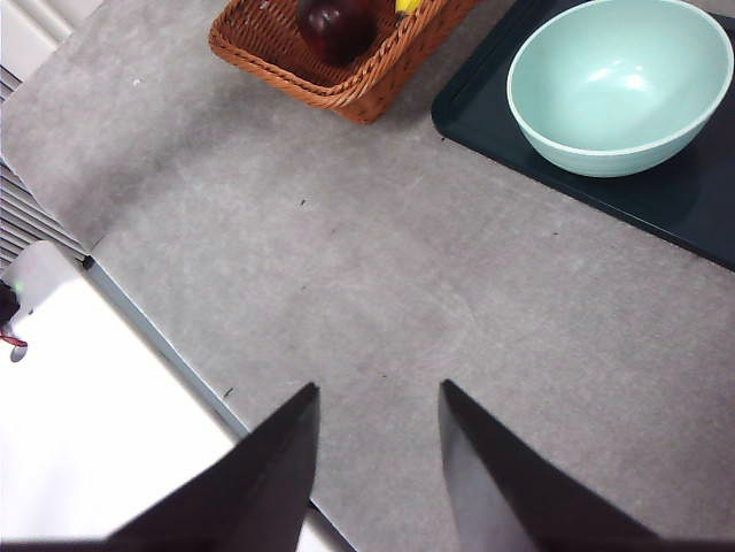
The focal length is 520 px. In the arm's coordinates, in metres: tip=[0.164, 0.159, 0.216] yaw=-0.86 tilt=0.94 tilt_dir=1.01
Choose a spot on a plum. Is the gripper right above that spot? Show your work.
Plum: at (334, 25)
Going straight down, the gripper lands at: (510, 496)
Error right in the picture: about -0.090 m
Error up in the picture: about 0.353 m
Picture right, in the arm's axes = (cos(yaw), sin(yaw)) = (cos(-0.86), sin(-0.86)) = (0.652, -0.758)
Picture up, in the arm's axes = (-sin(yaw), cos(yaw)) = (0.758, 0.652)
Move = error right * picture right + error up * picture up = -0.090 * (0.652, -0.758) + 0.353 * (0.758, 0.652) = (0.209, 0.298) m
Target = tip + move = (0.164, 0.159) + (0.209, 0.298) = (0.373, 0.457) m
Distance to move = sqrt(0.209^2 + 0.298^2) = 0.364 m
Lined up (within 0.02 m)? 0.364 >= 0.02, so no
